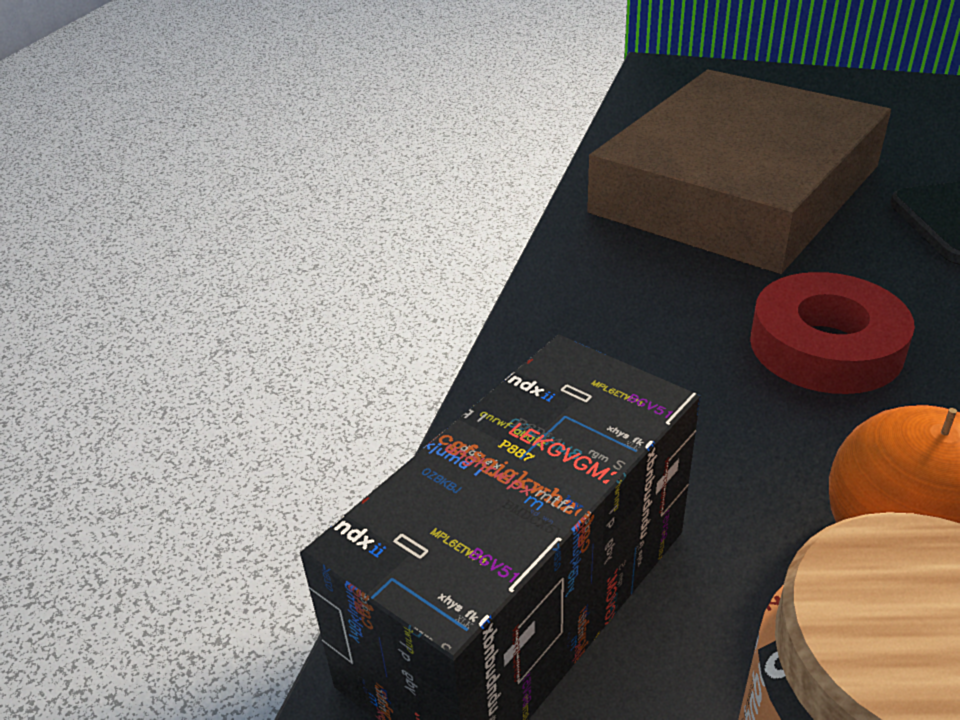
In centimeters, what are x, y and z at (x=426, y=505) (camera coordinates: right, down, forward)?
(-1.6, 4.4, 28.1)

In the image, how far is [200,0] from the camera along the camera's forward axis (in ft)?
10.102

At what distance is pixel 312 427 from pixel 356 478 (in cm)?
13.6

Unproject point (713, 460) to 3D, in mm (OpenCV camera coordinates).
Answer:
(98, 42, 389)

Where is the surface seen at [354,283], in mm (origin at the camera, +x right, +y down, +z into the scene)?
(-232, -141, 1718)

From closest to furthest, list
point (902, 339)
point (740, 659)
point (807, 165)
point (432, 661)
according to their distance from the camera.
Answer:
point (432, 661) → point (740, 659) → point (902, 339) → point (807, 165)

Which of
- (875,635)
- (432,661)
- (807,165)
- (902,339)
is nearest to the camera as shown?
(875,635)

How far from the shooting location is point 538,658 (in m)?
0.287

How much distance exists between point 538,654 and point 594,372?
9.8 centimetres

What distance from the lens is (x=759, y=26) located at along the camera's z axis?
2.457 feet

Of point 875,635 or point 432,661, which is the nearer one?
point 875,635

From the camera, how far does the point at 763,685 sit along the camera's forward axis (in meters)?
0.208

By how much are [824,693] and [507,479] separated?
0.400 ft

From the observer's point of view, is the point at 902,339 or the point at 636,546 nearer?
the point at 636,546

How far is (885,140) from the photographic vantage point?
0.609m

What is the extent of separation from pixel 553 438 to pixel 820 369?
17.1cm

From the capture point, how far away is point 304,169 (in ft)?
6.848

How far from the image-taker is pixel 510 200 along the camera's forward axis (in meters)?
1.934

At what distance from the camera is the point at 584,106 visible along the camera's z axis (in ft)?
7.490

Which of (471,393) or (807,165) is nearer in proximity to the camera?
(471,393)

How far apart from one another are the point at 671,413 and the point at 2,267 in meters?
1.821

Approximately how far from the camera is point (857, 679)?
0.608ft

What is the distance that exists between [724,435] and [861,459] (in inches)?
3.31
